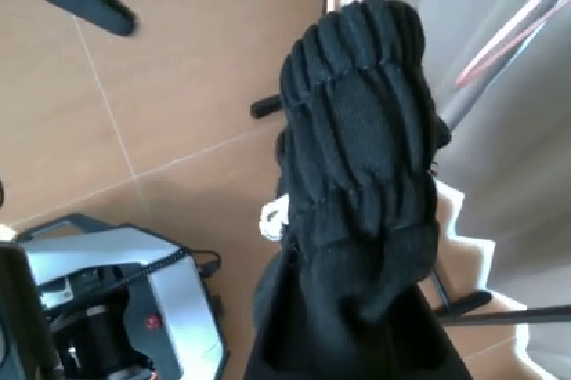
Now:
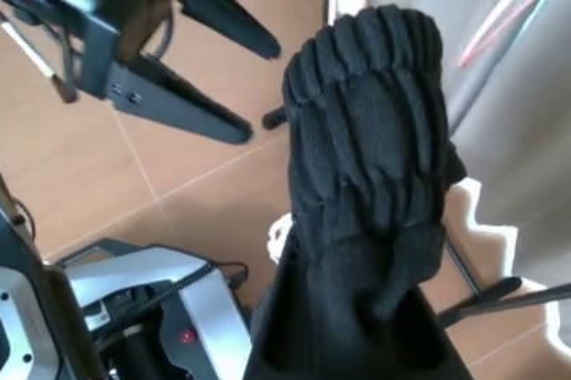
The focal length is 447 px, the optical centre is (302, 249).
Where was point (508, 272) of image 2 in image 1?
[481, 285]
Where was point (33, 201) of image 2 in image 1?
[4, 165]
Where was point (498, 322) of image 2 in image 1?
[465, 334]
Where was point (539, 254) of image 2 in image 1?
[517, 270]
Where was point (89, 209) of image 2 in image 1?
[63, 180]
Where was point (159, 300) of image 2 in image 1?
[127, 283]
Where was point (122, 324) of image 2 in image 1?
[86, 303]
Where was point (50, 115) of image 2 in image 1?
[29, 78]
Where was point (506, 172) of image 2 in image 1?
[490, 187]
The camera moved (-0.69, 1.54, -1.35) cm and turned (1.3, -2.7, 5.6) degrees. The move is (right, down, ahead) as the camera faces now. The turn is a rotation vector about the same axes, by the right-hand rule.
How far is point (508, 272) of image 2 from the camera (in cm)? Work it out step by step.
Match in image 1: (481, 285)
Lens distortion: small
Corrected for the turn = (481, 285) rotated by (-1.3, 2.7, -5.6) degrees = (509, 277)
Shift in y = 277 − 272 = 5 px, too small to triangulate
Depth ≈ 123.7 cm
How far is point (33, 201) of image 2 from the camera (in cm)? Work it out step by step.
Match in image 1: (4, 165)
Lens distortion: small
Corrected for the turn = (4, 165) rotated by (-1.3, 2.7, -5.6) degrees = (28, 205)
Shift in x = 28 − 33 = -5 px, too small to triangulate
Depth ≈ 128.1 cm
